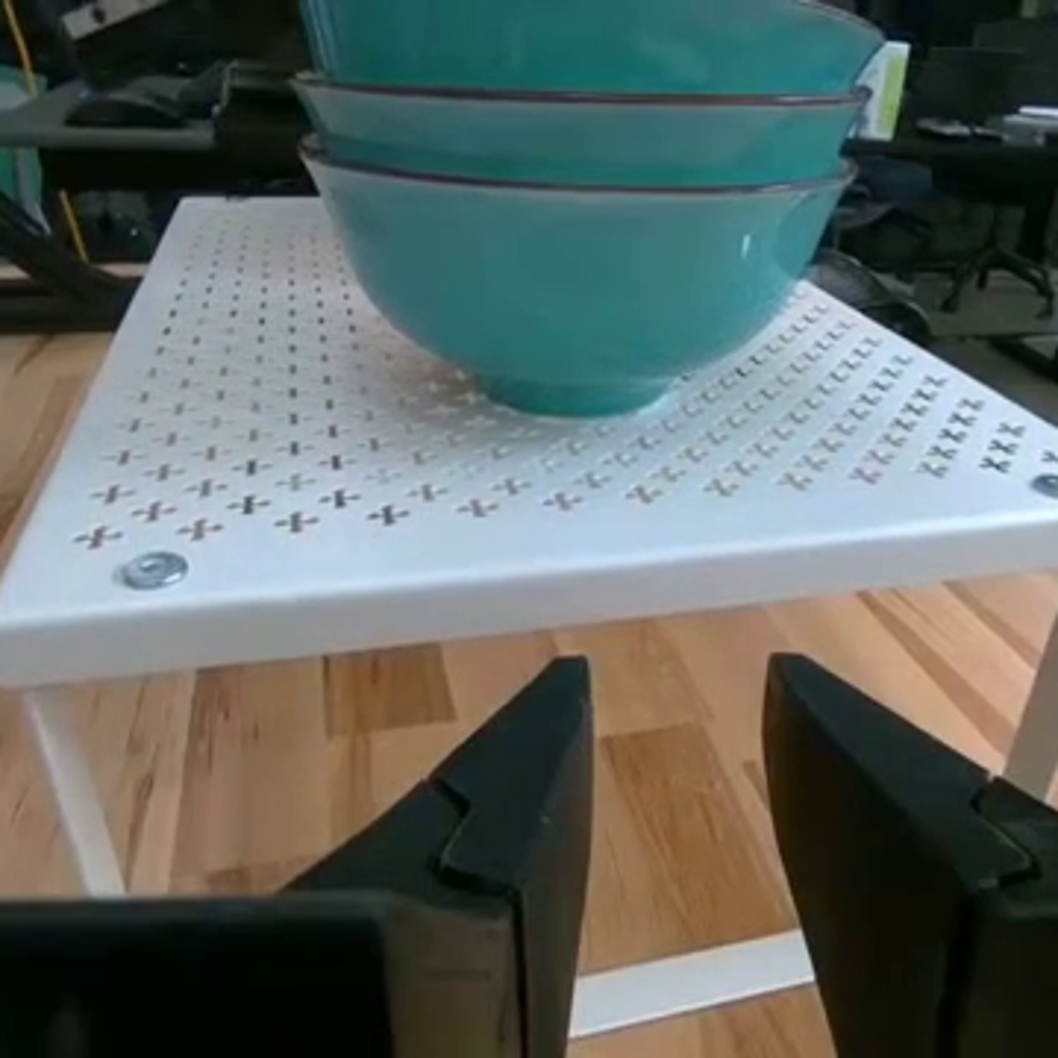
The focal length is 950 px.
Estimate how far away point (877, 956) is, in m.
0.072
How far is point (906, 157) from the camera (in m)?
2.382
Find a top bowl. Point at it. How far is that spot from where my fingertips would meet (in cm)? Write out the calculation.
Where the fingertips would meet: pixel (691, 692), depth ≈ 10.9 cm
Top bowl: pixel (536, 45), depth ≈ 15.3 cm
Ahead = object depth − fingertip depth = 15.3 − 10.9 = 4.4 cm
Right of the fingertips ≈ -2.1 cm
Down from the fingertips ≈ -9.8 cm
Total distance = √(ahead² + right² + down²) = √(4.4² + (-2.1)² + (-9.8)²) = 10.9 cm
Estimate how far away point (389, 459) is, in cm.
19.2
